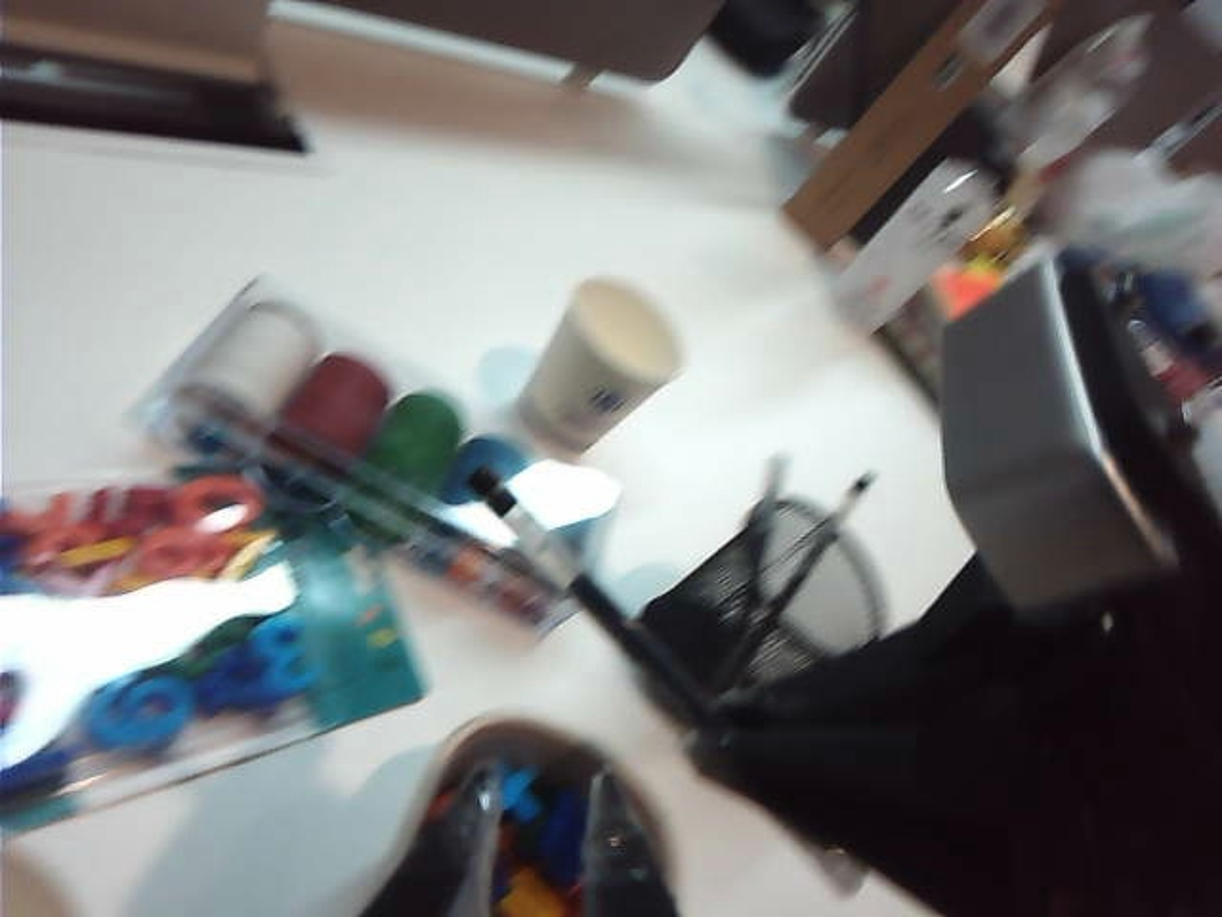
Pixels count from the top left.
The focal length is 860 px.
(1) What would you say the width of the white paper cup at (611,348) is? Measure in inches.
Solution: About 2.4 in
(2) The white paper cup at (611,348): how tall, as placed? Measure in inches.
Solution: About 3.4 in
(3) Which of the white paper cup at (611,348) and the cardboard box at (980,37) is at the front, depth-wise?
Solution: The white paper cup
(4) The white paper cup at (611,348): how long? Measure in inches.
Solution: About 3.8 in
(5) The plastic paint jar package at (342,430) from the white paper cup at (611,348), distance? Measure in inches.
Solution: About 5.9 in
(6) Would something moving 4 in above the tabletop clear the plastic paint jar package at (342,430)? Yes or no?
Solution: Yes
